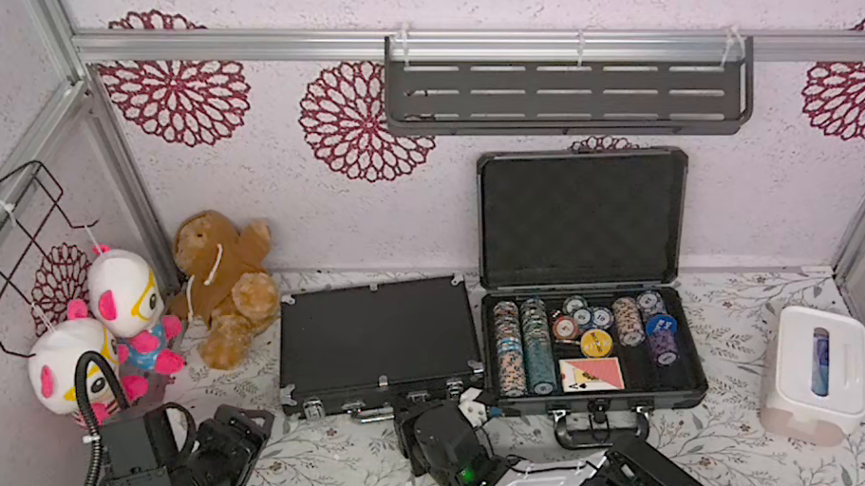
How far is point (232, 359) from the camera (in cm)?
102.9
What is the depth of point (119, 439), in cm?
64.0
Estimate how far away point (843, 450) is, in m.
1.02
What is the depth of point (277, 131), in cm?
107.0
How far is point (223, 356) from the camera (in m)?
1.03
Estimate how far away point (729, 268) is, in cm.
127.4
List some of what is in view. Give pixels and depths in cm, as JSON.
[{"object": "grey poker case", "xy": [588, 324], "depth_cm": 113.7}, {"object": "brown teddy bear", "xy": [230, 291], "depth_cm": 101.2}, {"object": "white tissue box", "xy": [822, 390], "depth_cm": 98.8}]
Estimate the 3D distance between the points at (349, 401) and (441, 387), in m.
0.14
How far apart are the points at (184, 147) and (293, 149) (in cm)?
16.5
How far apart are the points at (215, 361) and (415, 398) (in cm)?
29.6
